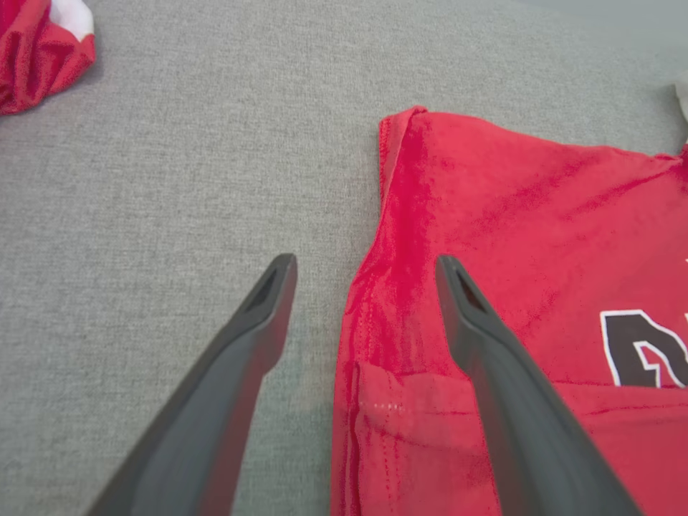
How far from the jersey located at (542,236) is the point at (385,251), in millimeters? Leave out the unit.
89
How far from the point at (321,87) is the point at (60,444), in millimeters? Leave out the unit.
201
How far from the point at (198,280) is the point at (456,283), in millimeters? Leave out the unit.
108
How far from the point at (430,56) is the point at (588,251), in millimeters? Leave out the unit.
159
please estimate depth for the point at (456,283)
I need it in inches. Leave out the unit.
3.5
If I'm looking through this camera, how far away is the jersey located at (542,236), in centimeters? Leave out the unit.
18.1
